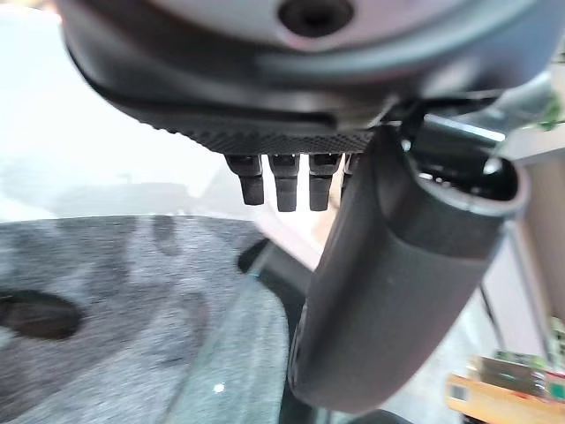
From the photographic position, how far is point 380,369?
0.265 feet

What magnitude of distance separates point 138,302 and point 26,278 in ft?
0.62

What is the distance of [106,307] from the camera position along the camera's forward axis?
539mm

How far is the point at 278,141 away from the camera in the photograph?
0.08 metres

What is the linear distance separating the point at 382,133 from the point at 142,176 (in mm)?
661

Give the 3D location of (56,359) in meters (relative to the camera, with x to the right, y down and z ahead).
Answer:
(-0.433, 0.248, 0.479)

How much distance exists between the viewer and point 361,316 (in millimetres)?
72

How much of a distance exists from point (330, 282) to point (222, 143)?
0.170 ft

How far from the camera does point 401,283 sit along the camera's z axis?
6.2 centimetres

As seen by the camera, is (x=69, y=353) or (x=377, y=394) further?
(x=69, y=353)

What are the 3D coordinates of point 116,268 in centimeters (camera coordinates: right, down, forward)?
(-37.1, 9.5, 55.5)

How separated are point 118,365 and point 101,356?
0.130 feet

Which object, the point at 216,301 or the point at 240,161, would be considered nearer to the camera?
the point at 240,161

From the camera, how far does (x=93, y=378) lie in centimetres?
51.3

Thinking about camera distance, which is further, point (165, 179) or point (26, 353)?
point (165, 179)

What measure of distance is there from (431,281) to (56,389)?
2.234 feet

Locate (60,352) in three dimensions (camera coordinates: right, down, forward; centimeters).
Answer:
(-42.9, 23.6, 48.4)

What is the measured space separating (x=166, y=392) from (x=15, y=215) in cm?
45.9

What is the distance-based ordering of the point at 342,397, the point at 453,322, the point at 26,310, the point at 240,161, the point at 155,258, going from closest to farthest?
the point at 453,322 < the point at 342,397 < the point at 240,161 < the point at 26,310 < the point at 155,258

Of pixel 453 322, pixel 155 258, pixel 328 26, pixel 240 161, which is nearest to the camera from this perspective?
pixel 328 26

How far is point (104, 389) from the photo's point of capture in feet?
1.72

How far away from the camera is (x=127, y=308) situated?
56.1 cm

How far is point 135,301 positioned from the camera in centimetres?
57.1
